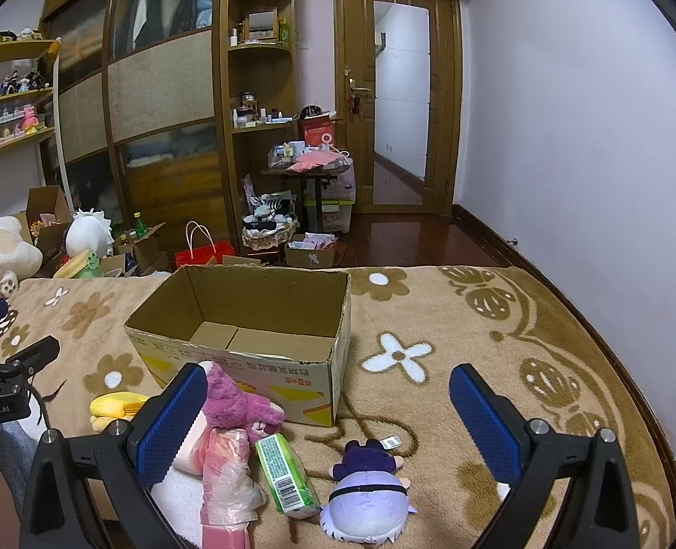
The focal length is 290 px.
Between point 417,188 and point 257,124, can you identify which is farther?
point 417,188

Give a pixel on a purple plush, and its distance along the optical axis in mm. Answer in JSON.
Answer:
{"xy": [367, 494], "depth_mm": 177}

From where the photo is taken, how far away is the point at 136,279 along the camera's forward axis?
54.5 centimetres

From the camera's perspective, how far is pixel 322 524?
0.172 metres

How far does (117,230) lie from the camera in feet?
4.428

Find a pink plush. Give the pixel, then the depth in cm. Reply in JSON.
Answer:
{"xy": [236, 404], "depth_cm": 22.2}

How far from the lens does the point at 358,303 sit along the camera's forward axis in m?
0.463

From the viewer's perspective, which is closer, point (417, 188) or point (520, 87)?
point (520, 87)

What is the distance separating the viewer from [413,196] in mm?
2121

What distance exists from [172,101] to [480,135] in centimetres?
188.8

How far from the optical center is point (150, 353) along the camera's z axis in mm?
264

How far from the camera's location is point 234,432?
222 millimetres

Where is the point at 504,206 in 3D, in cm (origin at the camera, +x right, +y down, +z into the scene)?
(103.4, -42.6, 153.4)

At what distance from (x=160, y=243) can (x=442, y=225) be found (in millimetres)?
1923

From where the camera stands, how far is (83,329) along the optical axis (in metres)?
0.388

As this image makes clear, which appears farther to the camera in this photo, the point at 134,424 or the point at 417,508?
the point at 417,508

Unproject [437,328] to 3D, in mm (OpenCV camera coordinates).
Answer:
(146, 79, 400)

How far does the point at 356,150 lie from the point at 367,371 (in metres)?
1.791

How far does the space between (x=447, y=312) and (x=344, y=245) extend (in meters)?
1.182
